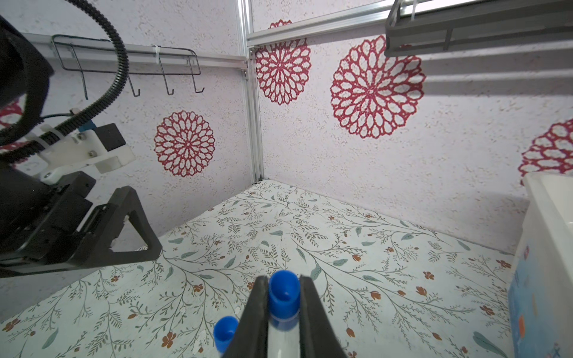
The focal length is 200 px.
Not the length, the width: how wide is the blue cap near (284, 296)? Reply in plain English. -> Side to side, the width of the blue cap near (284, 296) is about 12 mm.
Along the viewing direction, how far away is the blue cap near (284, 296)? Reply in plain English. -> The depth of the blue cap near (284, 296) is 83 mm.
